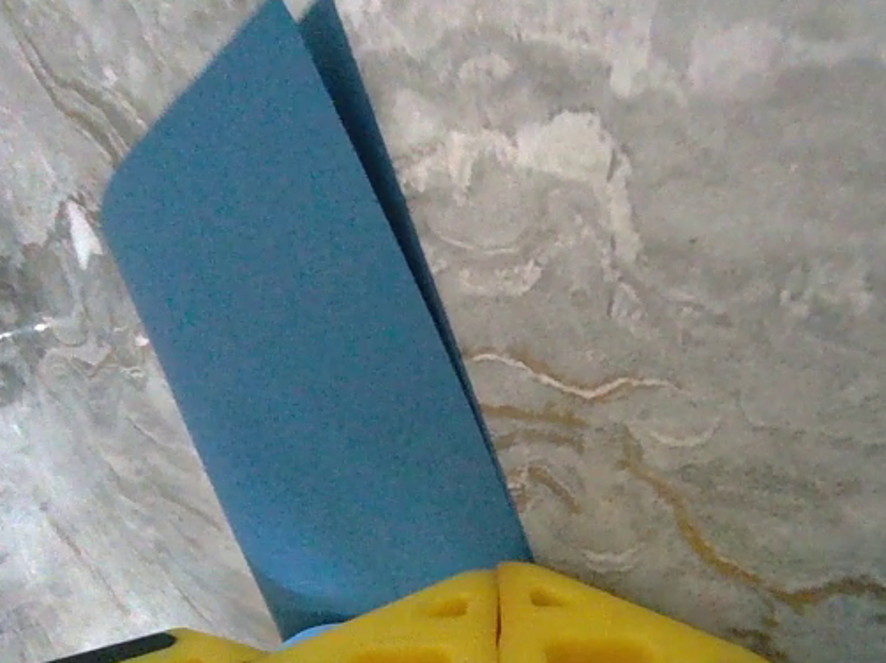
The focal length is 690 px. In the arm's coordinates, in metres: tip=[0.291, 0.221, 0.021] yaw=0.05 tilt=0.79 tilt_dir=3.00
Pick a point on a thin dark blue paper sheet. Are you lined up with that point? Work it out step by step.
Thin dark blue paper sheet: pixel (307, 357)
Spot straight below the gripper: (523, 586)
Offset right in the image ≈ -0.044 m
Offset up in the image ≈ 0.025 m
Image right, in the arm's axes = (cos(yaw), sin(yaw)) = (cos(0.05), sin(0.05)) = (0.999, 0.050)
Image up, in the arm's axes = (-sin(yaw), cos(yaw)) = (-0.050, 0.999)
Move = offset right * image right + offset up * image up = -0.044 * (0.999, 0.050) + 0.025 * (-0.050, 0.999) = (-0.045, 0.023) m
Target = tip + move = (0.291, 0.221) + (-0.045, 0.023) = (0.246, 0.244) m
Length of the move = sqrt((-0.045)^2 + 0.023^2) = 0.051 m
Lined up (within 0.02 m)? 0.051 >= 0.02, so no
